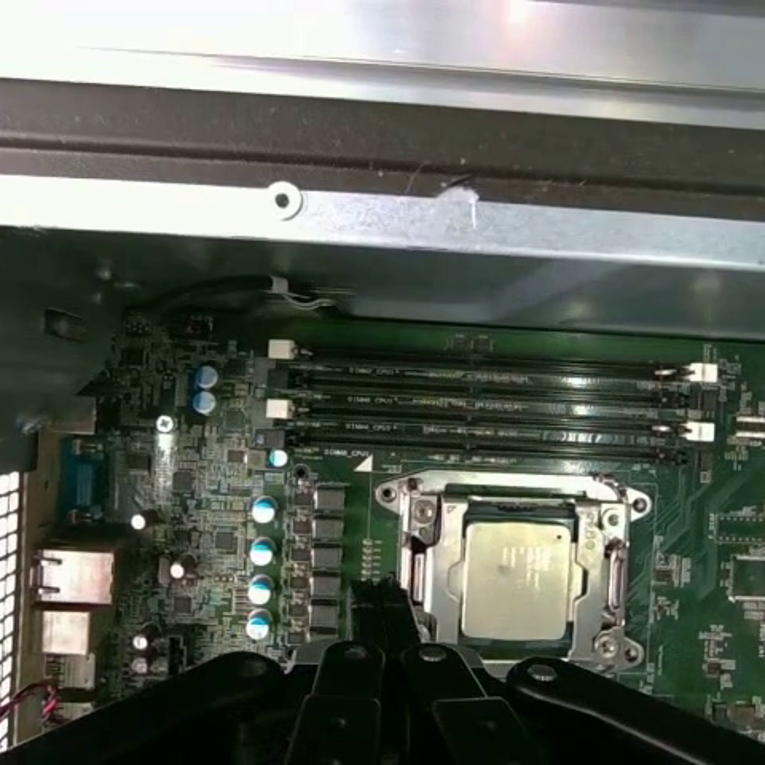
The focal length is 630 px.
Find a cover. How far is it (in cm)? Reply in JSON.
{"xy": [427, 557], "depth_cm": 22.7}
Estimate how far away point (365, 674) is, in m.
0.10
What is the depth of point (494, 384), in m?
0.23
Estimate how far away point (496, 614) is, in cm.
22.6
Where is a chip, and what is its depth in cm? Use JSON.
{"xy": [521, 577], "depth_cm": 22.6}
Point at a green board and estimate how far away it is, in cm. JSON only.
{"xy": [743, 590], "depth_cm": 23.7}
